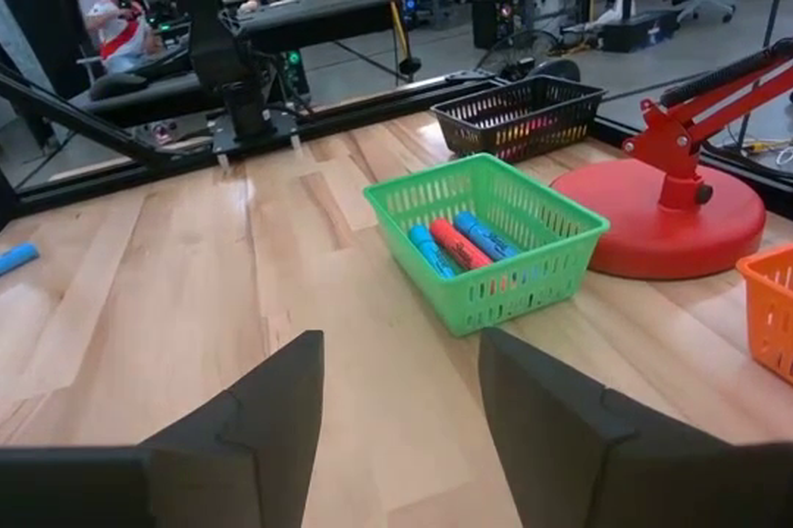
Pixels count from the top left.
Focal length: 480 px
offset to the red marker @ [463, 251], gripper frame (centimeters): 6.6 right / 5.8 down / 24.1 forward
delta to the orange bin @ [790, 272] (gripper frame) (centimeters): 21.0 right / 3.1 down / 13.0 forward
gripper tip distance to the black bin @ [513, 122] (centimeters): 43.0
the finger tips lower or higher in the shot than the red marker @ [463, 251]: lower
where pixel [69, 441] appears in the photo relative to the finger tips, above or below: below
